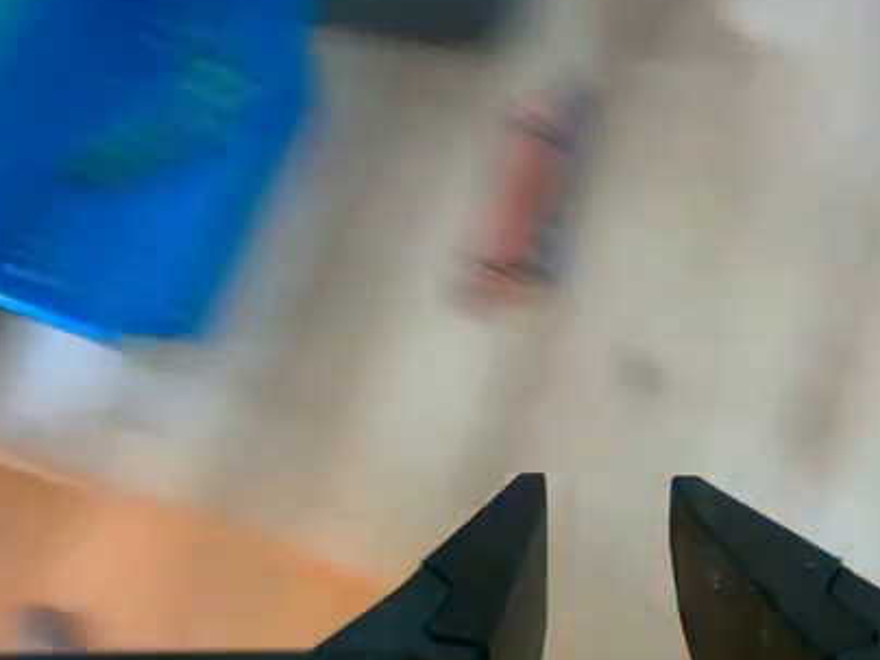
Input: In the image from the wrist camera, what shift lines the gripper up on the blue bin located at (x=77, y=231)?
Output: Left 213 mm and up 14 mm.
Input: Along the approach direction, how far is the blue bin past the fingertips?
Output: Approx. 207 mm.
